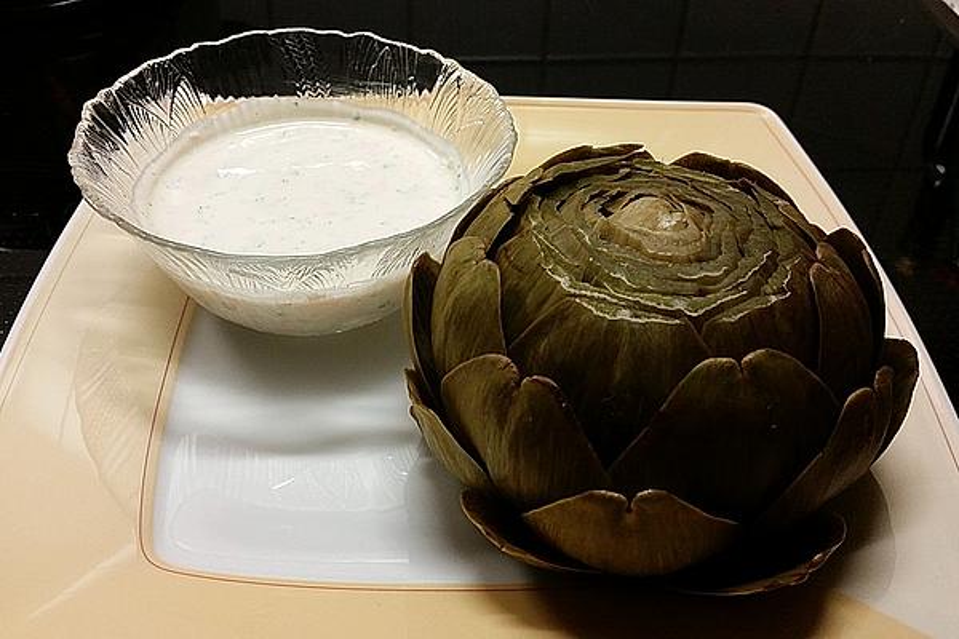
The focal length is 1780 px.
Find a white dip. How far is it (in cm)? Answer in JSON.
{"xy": [298, 178], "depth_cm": 53.0}
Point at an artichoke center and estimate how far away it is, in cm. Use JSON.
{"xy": [657, 229], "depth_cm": 41.9}
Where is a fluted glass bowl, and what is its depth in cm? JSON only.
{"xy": [302, 77], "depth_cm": 57.7}
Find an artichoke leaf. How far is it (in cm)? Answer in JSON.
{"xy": [732, 435], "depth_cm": 40.2}
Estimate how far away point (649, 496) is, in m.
0.394
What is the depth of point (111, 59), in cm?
68.9
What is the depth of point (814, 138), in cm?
68.4
